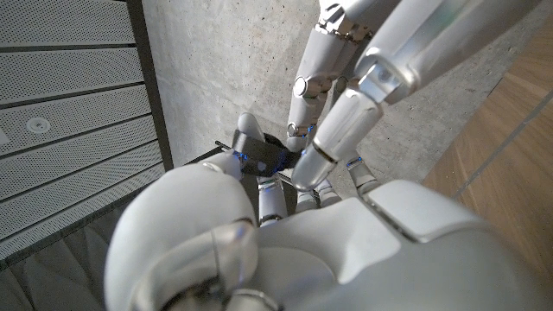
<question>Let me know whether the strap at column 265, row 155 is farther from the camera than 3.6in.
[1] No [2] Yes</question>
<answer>2</answer>
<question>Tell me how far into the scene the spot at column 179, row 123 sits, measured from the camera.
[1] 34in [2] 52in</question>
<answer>2</answer>
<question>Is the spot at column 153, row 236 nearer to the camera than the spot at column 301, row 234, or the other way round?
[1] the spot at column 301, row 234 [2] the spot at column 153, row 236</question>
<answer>2</answer>
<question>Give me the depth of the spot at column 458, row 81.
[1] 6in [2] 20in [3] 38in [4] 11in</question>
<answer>2</answer>
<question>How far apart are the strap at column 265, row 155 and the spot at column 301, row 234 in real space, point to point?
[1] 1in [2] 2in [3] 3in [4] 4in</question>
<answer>3</answer>
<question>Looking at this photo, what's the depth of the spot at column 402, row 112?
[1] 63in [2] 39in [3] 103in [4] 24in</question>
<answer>4</answer>
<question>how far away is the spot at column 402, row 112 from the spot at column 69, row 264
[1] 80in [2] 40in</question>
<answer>2</answer>
